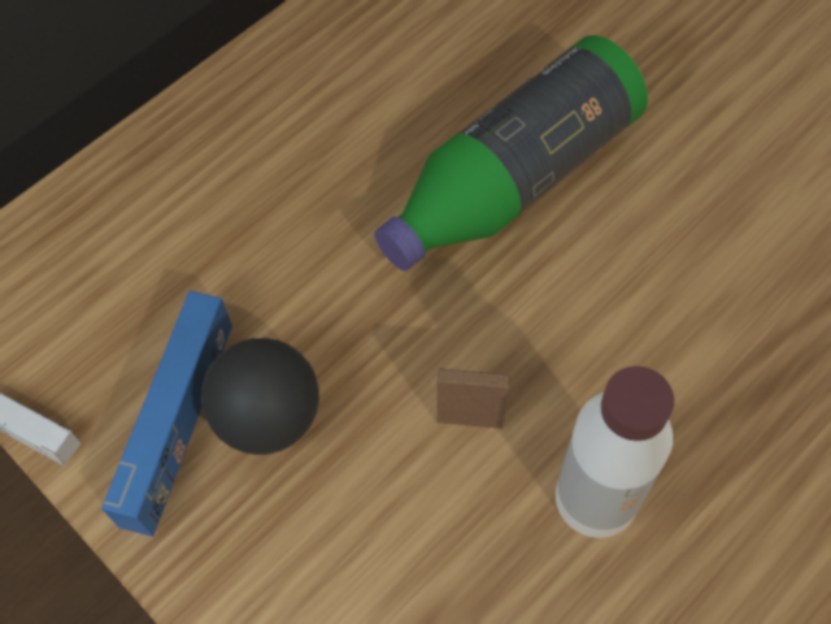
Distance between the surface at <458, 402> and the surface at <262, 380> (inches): 4.1
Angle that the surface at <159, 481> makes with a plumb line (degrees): 0
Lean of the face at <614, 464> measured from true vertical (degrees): 19
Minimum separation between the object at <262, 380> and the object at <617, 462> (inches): 5.3
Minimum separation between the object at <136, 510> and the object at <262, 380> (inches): 0.3
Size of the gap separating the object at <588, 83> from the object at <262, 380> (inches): 3.2
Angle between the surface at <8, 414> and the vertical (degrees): 90
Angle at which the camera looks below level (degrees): 63
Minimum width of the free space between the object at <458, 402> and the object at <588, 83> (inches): 3.1
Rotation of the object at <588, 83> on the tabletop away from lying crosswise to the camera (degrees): 42
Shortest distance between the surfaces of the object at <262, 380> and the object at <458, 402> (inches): 2.5
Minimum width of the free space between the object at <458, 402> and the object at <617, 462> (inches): 1.6
